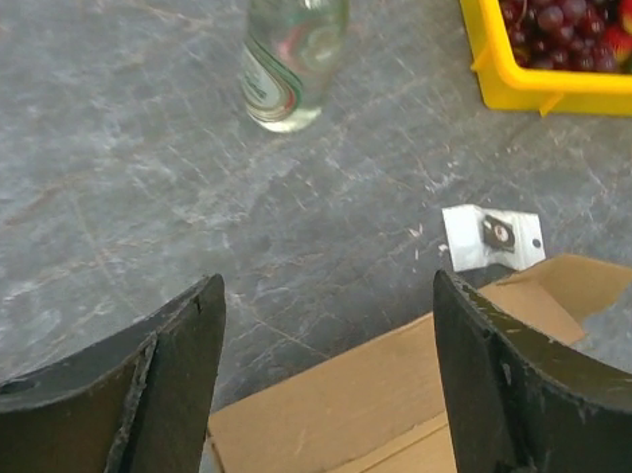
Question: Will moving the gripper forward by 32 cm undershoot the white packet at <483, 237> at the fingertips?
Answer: Nope

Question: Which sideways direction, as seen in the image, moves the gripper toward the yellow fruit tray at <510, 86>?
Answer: Right

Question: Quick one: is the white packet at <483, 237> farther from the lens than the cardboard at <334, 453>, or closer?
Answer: Farther

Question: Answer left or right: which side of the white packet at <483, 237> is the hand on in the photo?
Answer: Left

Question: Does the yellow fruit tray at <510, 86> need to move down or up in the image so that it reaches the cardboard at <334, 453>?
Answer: Down

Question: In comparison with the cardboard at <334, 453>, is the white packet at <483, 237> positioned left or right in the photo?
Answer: Right

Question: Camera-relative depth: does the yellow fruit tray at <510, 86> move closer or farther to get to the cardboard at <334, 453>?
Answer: Closer

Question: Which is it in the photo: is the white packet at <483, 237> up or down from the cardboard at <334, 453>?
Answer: Up

